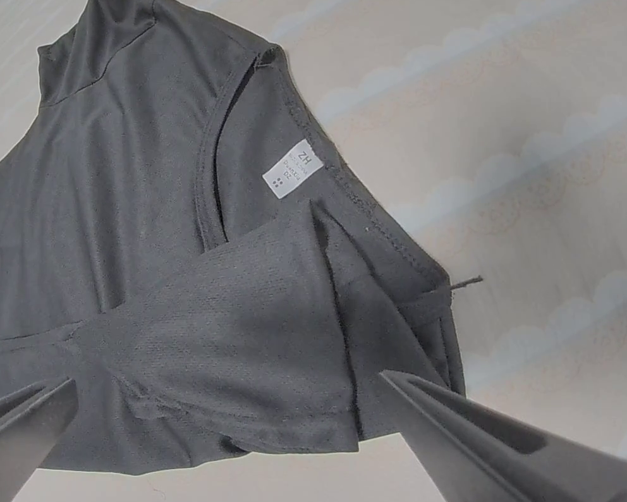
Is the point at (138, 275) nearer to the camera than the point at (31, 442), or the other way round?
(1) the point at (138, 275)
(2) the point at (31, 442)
2
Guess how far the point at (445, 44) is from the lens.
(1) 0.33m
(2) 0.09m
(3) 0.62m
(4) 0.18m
4
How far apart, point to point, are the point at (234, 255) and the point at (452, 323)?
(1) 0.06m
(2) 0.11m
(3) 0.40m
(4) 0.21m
2
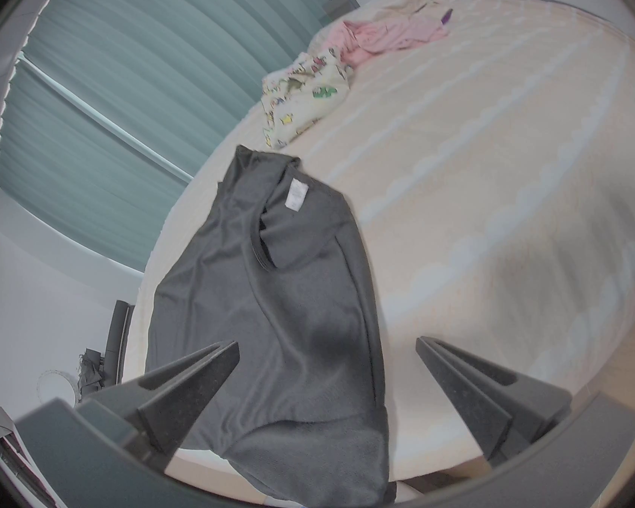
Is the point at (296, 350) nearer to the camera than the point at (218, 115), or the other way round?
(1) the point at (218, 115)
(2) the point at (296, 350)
2
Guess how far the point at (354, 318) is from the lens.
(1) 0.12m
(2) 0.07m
1
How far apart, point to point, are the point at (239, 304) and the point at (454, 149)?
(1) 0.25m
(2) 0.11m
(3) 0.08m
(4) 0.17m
1
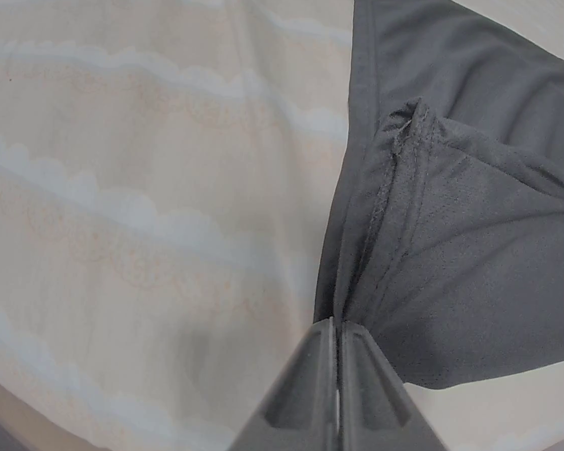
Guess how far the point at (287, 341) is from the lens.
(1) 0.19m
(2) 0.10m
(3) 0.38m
2
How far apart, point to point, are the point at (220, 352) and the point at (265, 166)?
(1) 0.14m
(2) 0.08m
2
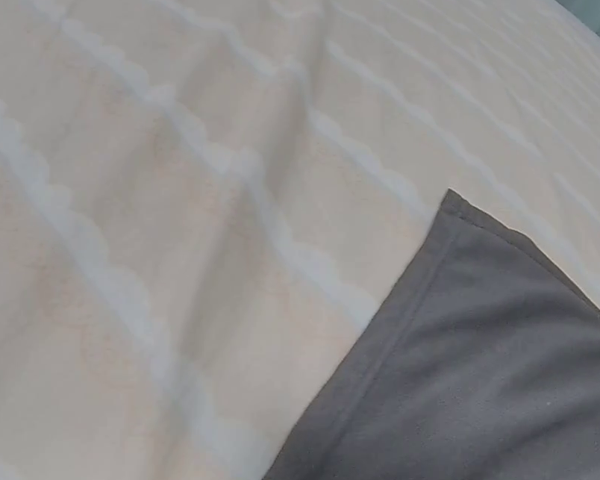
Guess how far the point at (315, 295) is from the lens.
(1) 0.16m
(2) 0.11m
1
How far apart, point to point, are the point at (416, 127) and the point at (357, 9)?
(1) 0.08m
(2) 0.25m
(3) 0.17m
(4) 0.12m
3
